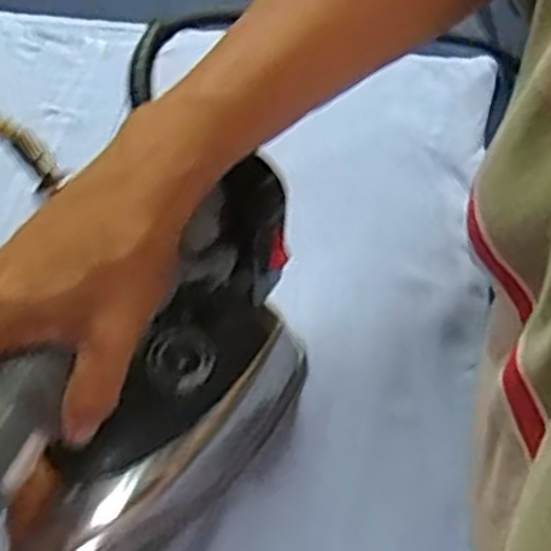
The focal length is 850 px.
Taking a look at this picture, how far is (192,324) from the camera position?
0.396 m

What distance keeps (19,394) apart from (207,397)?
10.6 cm

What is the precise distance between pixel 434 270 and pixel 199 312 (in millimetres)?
167

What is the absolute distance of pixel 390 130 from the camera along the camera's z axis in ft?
1.898

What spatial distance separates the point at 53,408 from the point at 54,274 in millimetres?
52

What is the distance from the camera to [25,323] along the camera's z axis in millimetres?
318

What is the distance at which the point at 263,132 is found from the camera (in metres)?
0.349

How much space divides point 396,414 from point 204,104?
0.207m

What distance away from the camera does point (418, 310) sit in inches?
19.09

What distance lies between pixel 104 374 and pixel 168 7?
1.378 ft

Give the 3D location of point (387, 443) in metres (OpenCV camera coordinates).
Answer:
(0.056, 0.083, 0.441)

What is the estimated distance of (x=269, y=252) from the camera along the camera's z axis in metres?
0.415

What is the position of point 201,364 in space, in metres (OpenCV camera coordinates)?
(-0.034, 0.040, 0.389)

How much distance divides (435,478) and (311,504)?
6.2cm

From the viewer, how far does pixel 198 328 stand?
397 millimetres

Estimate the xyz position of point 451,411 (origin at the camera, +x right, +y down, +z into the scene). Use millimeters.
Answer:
(90, 69, 450)

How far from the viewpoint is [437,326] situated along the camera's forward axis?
18.88 inches

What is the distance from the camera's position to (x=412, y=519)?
0.417 m
